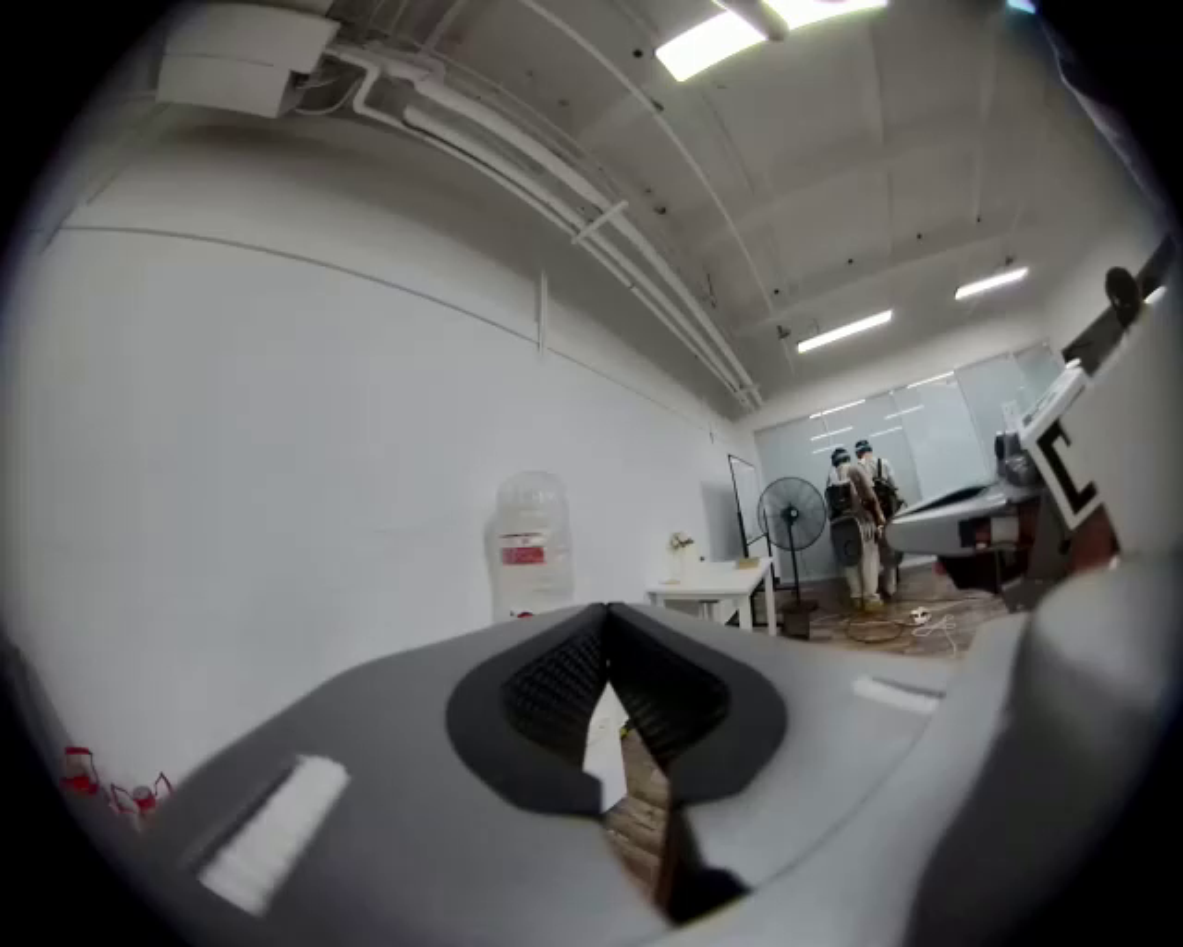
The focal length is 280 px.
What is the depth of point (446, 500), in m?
0.90
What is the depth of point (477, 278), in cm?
117.6
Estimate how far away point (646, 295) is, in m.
1.77
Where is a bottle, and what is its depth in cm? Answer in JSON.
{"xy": [536, 579], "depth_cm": 82.7}
